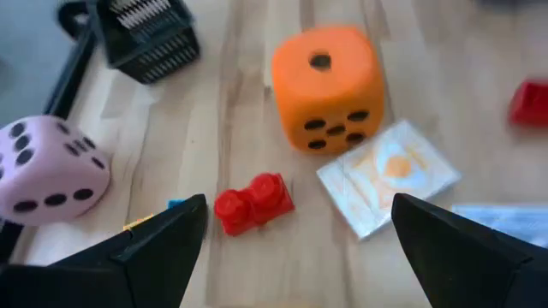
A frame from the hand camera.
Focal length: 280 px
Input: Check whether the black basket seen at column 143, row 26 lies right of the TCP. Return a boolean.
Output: false
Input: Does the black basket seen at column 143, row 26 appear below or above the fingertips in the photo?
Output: above
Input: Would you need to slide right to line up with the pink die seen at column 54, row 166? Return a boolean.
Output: false
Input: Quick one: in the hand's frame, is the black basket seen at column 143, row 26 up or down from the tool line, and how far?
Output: 9.8 cm up
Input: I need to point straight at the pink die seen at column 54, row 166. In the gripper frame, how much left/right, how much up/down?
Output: 20.7 cm left / 3.6 cm down
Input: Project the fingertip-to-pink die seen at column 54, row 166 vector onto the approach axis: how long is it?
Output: approximately 12.8 cm
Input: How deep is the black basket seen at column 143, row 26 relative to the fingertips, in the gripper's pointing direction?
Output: approximately 35.7 cm
